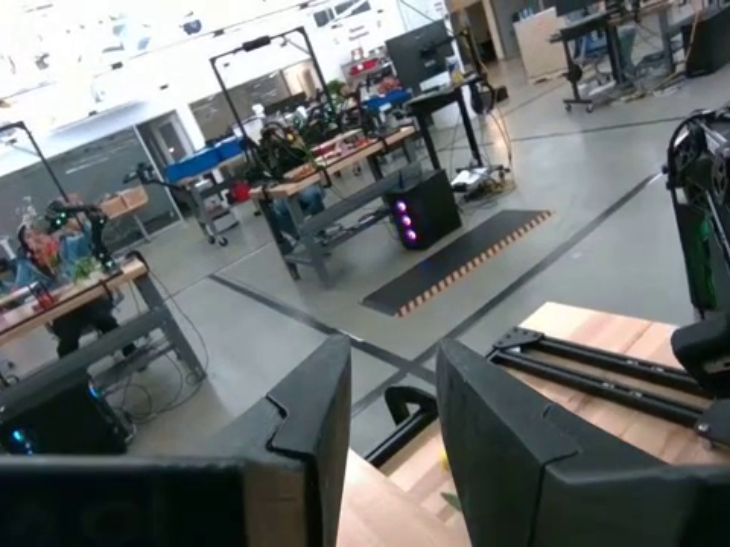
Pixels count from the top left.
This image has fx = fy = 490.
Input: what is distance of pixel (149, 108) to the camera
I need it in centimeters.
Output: 522.9cm.
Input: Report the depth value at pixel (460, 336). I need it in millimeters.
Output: 2678mm.
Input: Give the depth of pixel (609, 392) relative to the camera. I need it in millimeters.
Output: 655mm.
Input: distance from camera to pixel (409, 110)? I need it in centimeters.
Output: 401.0cm.
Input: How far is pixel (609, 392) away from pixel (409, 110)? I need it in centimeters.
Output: 367.0cm.
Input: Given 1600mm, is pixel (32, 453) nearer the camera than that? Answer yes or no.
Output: No.
